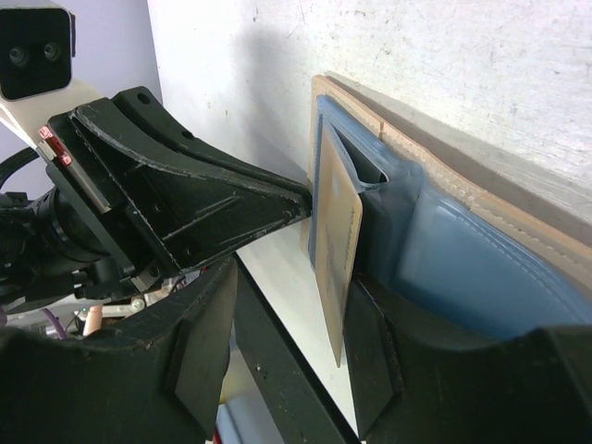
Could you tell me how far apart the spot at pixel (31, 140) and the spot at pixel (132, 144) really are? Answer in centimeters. 4.8 centimeters.
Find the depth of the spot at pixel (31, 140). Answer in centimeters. 17.5 centimeters.
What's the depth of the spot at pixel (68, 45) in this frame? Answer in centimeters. 19.0 centimeters.
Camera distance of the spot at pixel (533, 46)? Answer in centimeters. 8.4 centimeters.
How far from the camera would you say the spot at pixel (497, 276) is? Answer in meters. 0.096 meters.
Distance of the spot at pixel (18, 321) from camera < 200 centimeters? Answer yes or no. Yes.
